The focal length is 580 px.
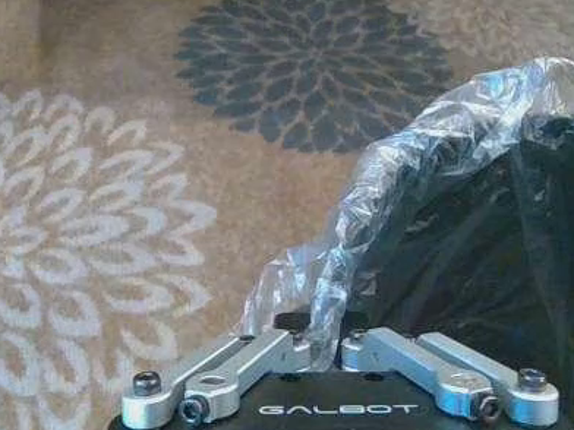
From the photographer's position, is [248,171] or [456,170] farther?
[248,171]

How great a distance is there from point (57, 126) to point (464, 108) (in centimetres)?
55.8

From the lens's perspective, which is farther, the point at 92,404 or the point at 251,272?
the point at 251,272

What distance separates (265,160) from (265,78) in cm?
14.5

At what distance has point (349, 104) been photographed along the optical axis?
2.379 ft

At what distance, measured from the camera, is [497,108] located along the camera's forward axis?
212mm

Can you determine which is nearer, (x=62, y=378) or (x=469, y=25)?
(x=62, y=378)

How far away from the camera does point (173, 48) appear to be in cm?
76.2

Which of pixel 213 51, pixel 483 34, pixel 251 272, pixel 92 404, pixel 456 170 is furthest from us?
pixel 483 34

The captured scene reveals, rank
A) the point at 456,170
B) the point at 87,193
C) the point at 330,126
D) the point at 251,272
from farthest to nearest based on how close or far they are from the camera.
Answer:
1. the point at 330,126
2. the point at 87,193
3. the point at 251,272
4. the point at 456,170

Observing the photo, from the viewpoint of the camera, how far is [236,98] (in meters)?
0.714

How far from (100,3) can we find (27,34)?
0.115 meters

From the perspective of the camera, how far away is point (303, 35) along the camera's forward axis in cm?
80.8

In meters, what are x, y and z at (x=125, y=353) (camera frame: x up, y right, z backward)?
(-0.119, -0.139, -0.501)

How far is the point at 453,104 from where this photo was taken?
0.219 m

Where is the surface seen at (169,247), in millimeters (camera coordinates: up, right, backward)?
(-32, -116, -572)

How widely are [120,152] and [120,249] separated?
130 millimetres

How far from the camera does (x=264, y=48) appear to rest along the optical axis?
30.71 inches

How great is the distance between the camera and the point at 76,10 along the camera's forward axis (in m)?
0.795

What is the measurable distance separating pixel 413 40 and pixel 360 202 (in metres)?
0.705

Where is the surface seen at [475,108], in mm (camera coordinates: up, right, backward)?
(39, 70, -211)

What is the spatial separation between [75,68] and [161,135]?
6.51 inches

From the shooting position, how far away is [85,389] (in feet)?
1.575
